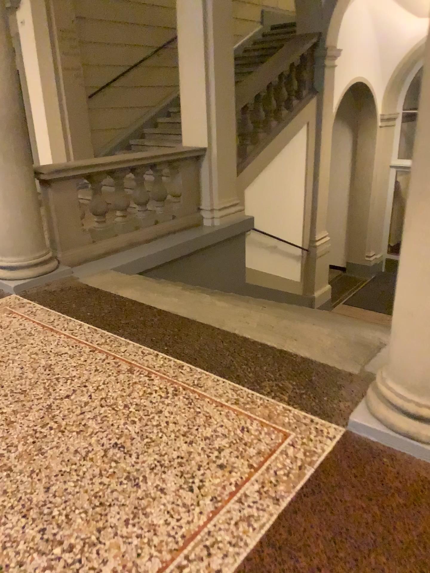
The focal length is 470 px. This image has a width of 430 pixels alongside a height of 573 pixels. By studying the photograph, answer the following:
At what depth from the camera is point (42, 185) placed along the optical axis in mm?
3975

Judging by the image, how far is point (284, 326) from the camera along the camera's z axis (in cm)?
307

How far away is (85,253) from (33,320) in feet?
4.03

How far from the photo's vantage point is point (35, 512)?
174 centimetres

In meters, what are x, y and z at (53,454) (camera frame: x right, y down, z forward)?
(-0.68, 0.74, 2.02)

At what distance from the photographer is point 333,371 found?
2559 millimetres

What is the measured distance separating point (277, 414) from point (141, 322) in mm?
1304

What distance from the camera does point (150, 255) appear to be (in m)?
4.70

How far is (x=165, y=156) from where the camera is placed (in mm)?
4809

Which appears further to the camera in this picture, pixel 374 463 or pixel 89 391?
pixel 89 391

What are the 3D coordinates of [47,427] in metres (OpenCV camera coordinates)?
(-0.77, 0.68, 2.19)

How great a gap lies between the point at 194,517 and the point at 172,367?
103cm

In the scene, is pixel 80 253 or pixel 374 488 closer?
pixel 374 488

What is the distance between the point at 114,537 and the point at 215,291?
2.82 m

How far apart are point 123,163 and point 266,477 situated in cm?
340

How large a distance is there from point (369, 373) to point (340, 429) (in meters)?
0.50

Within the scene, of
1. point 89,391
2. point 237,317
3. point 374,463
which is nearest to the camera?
point 374,463

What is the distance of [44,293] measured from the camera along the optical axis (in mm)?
3721

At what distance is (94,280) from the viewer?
3.97 meters

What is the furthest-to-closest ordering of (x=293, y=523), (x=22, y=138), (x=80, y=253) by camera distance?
(x=80, y=253), (x=22, y=138), (x=293, y=523)

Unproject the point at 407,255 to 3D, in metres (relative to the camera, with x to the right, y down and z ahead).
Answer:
(0.78, -0.10, 1.90)

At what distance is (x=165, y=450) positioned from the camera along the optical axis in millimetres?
2027
